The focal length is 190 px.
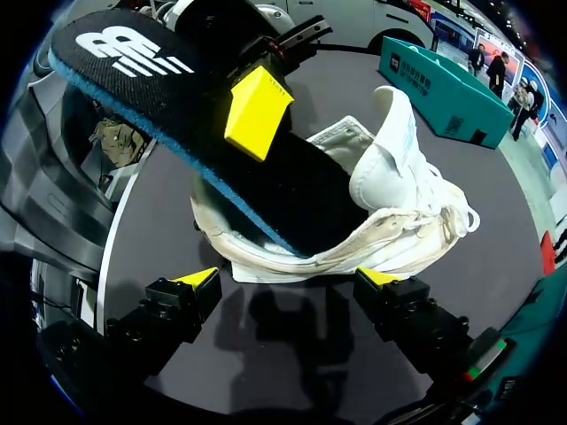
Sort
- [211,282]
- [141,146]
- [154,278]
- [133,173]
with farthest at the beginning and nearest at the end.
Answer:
[141,146] → [133,173] → [154,278] → [211,282]

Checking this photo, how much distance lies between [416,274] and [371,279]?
12.2cm

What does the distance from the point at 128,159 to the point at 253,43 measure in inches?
63.57

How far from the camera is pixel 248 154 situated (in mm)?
72

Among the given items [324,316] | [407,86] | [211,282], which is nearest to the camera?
[211,282]

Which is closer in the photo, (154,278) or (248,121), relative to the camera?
(248,121)

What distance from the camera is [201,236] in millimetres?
213

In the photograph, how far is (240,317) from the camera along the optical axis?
162 millimetres

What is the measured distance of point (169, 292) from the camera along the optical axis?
61 millimetres

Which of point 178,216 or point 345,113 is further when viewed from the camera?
point 345,113

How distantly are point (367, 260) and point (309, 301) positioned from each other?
79 millimetres

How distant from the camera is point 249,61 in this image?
99 millimetres

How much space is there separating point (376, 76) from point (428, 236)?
54.2 centimetres

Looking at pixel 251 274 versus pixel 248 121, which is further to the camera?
pixel 251 274

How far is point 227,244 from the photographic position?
11.2 centimetres

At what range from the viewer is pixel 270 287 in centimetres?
17.8

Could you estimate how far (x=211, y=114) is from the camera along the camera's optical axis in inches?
2.52

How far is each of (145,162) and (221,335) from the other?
366 millimetres

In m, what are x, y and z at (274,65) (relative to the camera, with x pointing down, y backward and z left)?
(-0.082, -0.090, 0.008)

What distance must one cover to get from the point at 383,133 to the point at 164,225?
27.5cm

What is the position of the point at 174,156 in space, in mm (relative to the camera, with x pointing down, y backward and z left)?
(-91, -305, 217)

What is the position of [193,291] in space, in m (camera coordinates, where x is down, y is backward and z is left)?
(0.042, -0.074, 0.044)

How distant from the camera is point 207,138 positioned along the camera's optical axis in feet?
0.208
